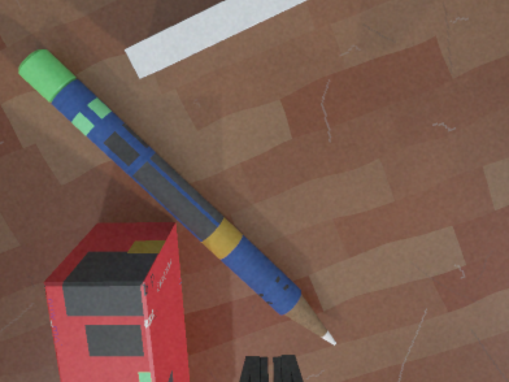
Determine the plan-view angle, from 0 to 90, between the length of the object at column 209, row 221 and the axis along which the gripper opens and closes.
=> around 47°
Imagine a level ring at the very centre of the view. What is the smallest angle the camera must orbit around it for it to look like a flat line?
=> around 69°
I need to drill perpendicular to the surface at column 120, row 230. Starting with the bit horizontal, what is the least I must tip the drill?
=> around 0°
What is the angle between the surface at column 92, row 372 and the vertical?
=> around 90°
